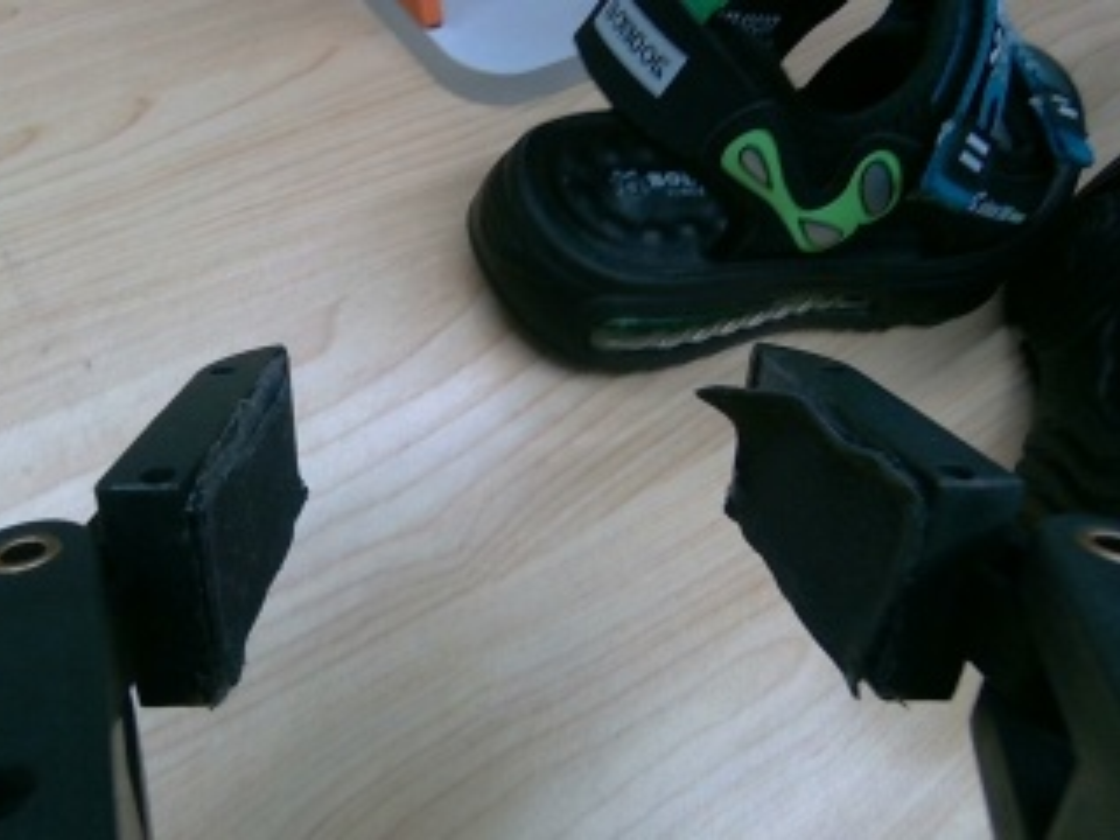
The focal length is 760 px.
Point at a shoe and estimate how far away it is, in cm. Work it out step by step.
Position in the image: (729, 211)
Edge pixels: (484, 185), (1076, 185)
Apparent span = 1076 − 484 = 592 px
True span ≈ 15.1 cm
Distance from the camera = focal length × true span ÷ apparent span = 760 × 15.1 ÷ 592 = 19.4 cm
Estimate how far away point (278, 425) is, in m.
0.098
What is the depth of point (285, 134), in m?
0.231
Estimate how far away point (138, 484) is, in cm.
7.1
